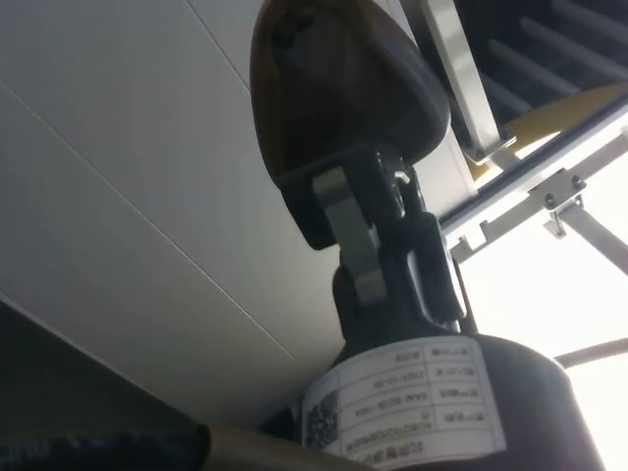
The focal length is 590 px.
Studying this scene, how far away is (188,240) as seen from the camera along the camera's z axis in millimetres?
1718

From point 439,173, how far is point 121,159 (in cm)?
100.5

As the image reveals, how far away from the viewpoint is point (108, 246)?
5.362ft

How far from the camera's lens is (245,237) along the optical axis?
1777mm

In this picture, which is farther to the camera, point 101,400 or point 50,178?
point 101,400

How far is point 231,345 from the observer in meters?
2.030

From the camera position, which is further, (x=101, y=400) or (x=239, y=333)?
(x=239, y=333)

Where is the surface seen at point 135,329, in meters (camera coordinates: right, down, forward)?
(-0.551, 0.255, 1.832)

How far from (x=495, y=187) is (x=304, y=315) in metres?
0.796

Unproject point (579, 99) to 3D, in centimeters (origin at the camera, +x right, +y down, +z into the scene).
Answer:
(106.0, -58.9, 242.2)

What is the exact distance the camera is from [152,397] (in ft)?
6.683

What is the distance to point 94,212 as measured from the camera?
1562mm

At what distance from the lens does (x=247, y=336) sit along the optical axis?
2.031 meters

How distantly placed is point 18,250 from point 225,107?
2.111ft

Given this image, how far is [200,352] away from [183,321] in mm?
163

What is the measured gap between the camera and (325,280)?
2.001m

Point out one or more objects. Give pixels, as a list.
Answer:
- cup (338,92)

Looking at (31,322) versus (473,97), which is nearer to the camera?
(31,322)
